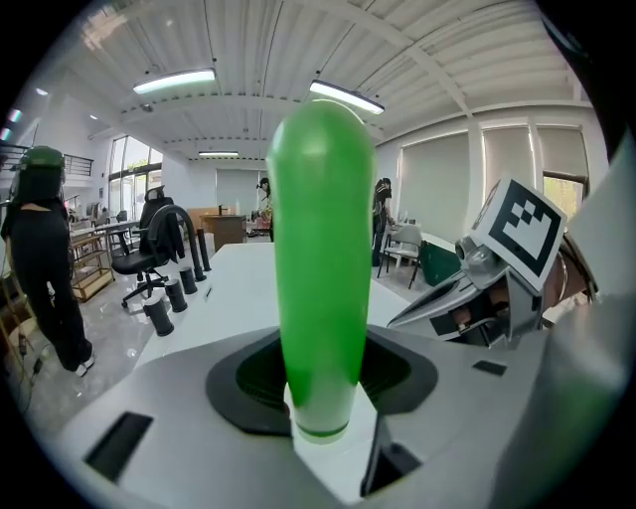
Which is farther out, pixel x=446, y=229 or pixel x=324, y=293?
a. pixel x=324, y=293
b. pixel x=446, y=229
Answer: b
Which is farther out, pixel x=355, y=249 or pixel x=228, y=250?
a. pixel x=228, y=250
b. pixel x=355, y=249
Answer: a
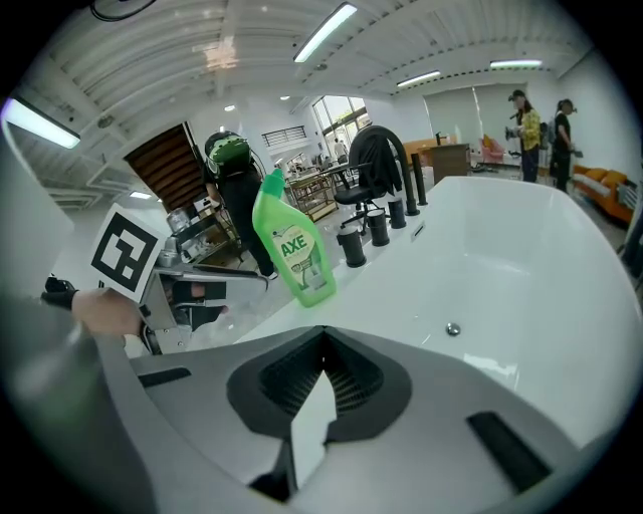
Which is farther out, pixel x=324, y=320 or pixel x=328, y=221?
a. pixel x=328, y=221
b. pixel x=324, y=320
Answer: a
Which is farther out, pixel x=407, y=149 or pixel x=226, y=251?
a. pixel x=407, y=149
b. pixel x=226, y=251
Answer: a
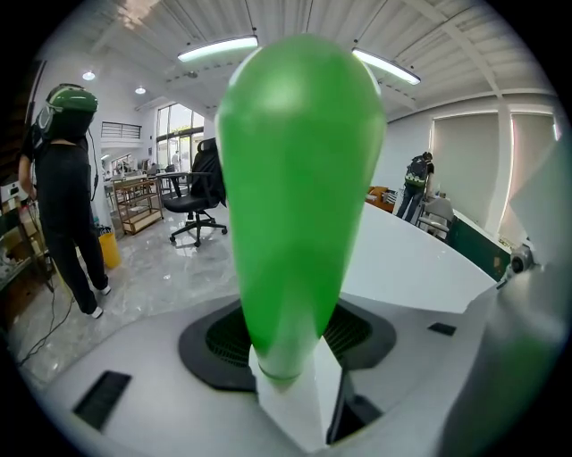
Which is farther out, pixel x=200, y=156 or pixel x=341, y=311?
a. pixel x=200, y=156
b. pixel x=341, y=311
Answer: a
Which is farther out, pixel x=184, y=211 or pixel x=195, y=183?
a. pixel x=184, y=211
b. pixel x=195, y=183
Answer: b
